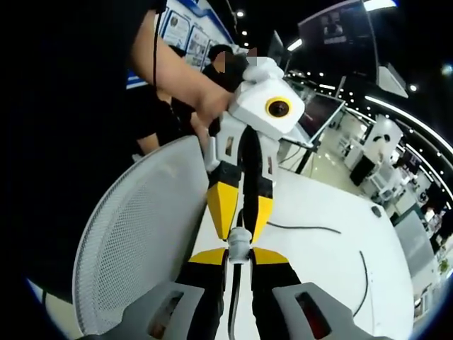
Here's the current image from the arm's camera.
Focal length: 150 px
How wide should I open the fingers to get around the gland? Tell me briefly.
In reality, the gland is 1.7 cm wide.
